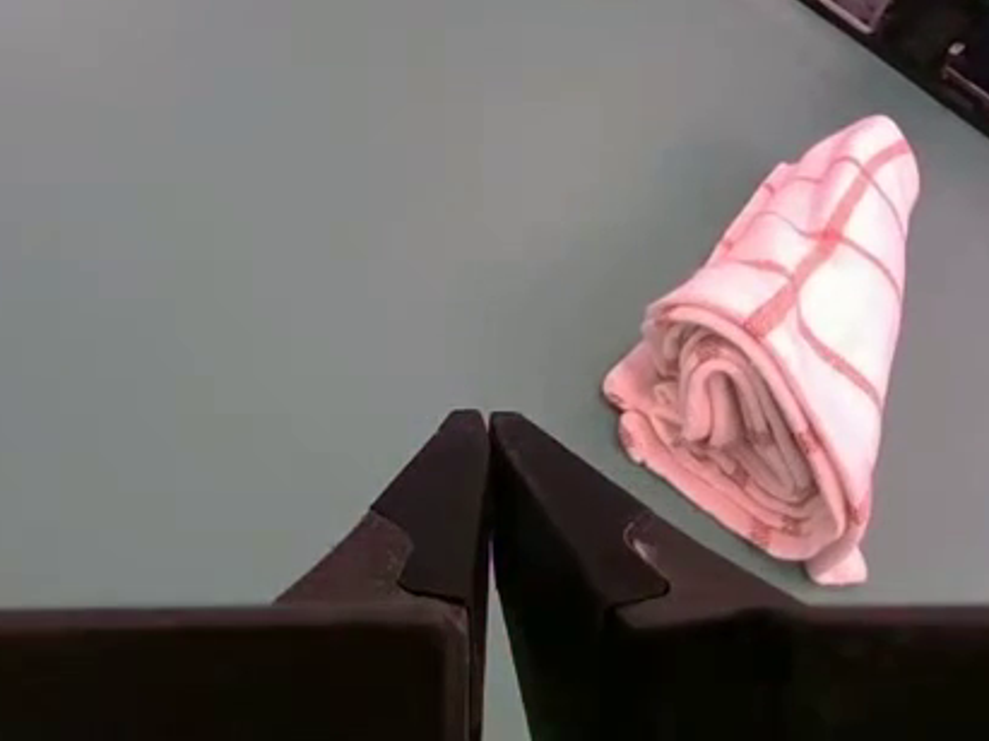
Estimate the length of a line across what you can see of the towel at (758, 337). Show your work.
True span ≈ 8.1 cm
Opposite edges: (646, 322), (892, 355)
Apparent span = √((892 − 646)² + (355 − 322)²) = 248 px
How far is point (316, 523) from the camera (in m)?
0.187
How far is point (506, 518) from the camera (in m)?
0.089
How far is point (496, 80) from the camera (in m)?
0.374
